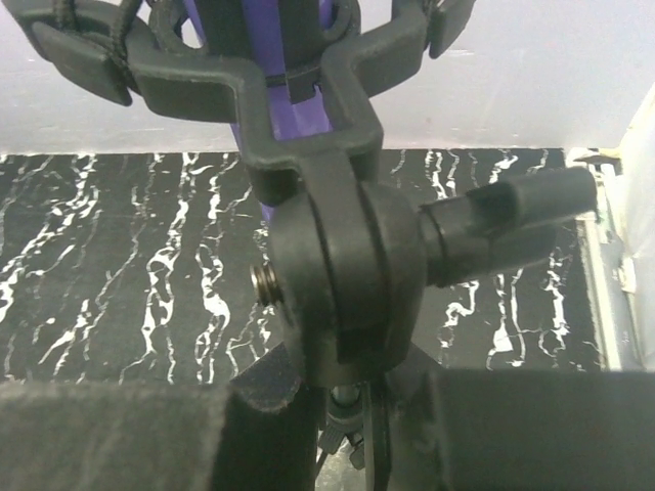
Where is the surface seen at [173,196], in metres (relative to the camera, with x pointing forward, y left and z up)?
(0.469, 0.159, 0.050)

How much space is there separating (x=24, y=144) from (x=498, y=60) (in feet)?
1.70

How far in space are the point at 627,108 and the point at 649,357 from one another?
21.3 centimetres

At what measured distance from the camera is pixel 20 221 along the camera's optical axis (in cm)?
48.5

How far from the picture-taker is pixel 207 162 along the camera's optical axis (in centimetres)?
48.5

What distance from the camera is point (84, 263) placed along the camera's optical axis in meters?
0.45

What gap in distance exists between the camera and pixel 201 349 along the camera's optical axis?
1.263ft

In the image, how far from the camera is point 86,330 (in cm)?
41.1

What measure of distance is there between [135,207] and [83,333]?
0.14 metres

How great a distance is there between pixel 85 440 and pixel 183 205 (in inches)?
17.71

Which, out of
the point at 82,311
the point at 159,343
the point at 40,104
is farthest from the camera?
the point at 40,104

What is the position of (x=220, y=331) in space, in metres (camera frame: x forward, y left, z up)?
(0.390, 0.092, -0.075)

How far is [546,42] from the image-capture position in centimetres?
33.3

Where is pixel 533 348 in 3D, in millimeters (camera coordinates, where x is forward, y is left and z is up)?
(341, -164, -82)

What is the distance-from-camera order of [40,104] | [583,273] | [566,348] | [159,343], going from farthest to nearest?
[40,104] > [159,343] > [583,273] > [566,348]

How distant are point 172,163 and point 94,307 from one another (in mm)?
169

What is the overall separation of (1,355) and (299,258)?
18.51 inches

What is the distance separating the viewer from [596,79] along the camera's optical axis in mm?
354

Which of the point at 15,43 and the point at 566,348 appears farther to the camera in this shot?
the point at 15,43

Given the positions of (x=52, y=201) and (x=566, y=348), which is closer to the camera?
(x=566, y=348)

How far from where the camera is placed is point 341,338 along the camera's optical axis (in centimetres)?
6.1

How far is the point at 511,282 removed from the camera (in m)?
0.37

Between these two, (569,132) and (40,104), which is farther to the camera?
(40,104)
